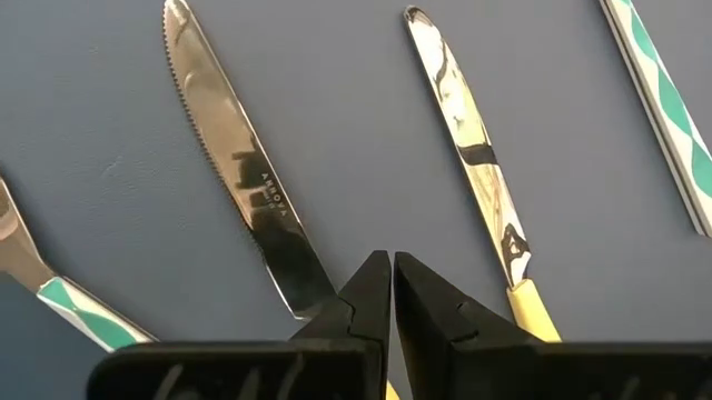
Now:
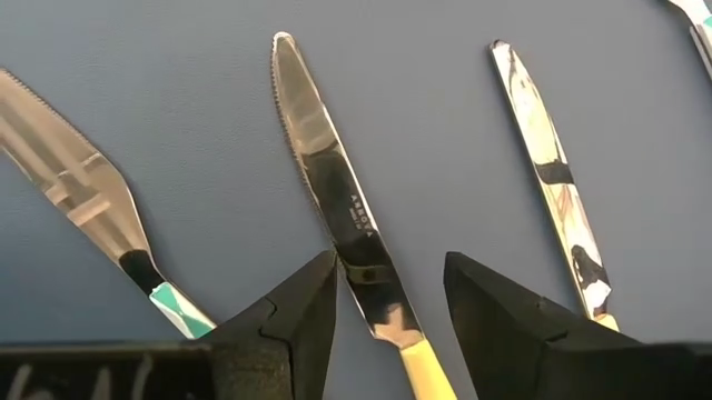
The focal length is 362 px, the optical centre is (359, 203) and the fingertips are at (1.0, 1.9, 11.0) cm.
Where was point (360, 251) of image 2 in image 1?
[273, 231]
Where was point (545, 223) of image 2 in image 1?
[469, 203]
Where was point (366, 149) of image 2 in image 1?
[277, 126]
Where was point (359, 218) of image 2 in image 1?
[272, 197]
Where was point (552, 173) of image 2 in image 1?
[476, 155]
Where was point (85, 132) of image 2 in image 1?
out of view
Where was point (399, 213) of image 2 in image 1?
[315, 190]
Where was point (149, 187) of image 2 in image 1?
[39, 186]
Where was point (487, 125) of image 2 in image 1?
[407, 101]
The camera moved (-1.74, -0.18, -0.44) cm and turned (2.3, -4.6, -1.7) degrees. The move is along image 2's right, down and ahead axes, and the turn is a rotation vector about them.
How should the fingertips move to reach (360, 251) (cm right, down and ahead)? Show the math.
In image 1: (273, 231)
Lens distortion: small
Corrected for the turn = (273, 231) rotated by (-2.3, 4.6, 1.7) degrees = (302, 243)
Disparity in x = 302 - 360 = -58 px
Pixels from centre = 302 - 359 = -57 px
Depth = (focal length * move right - pixels from centre * move ahead) / disparity = (362 * (-1.74) - (-57) * (-0.44)) / (-58) = (-629.88 - 25.08) / (-58) = -654.96 / (-58) = 11.3 cm
Right of the camera = (x - centre x) * depth / focal length = (360 - 359) * 11.3 / 362 = 0.0 cm
Down from the camera = (y - centre y) * depth / focal length = (251 - 203) * 11.3 / 362 = 1.5 cm
Offset = (right, down, depth) - fingertips = (0.0, 1.5, 11.3) - (1.0, 1.9, 11.0) = (-1.0, -0.4, 0.3) cm
Would the fingertips close on that exact spot? yes
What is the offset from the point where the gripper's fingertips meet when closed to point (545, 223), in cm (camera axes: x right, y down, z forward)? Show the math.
In image 1: (469, 203)
Lens distortion: small
Corrected for the turn = (469, 203) rotated by (-2.3, 4.6, 1.7) degrees = (501, 222)
Disparity in x = 501 - 545 = -44 px
Pixels from centre = 501 - 359 = 142 px
Depth = (focal length * move right - pixels from centre * move ahead) / disparity = (362 * (-1.74) - 142 * (-0.44)) / (-44) = (-629.88 - (-62.48)) / (-44) = -567.4 / (-44) = 12.9 cm
Right of the camera = (x - centre x) * depth / focal length = (545 - 359) * 12.9 / 362 = 6.6 cm
Down from the camera = (y - centre y) * depth / focal length = (223 - 203) * 12.9 / 362 = 0.7 cm
Offset = (right, down, depth) - fingertips = (6.6, 0.7, 12.9) - (1.0, 1.9, 11.0) = (5.6, -1.2, 1.9) cm
Would the fingertips close on that exact spot? no
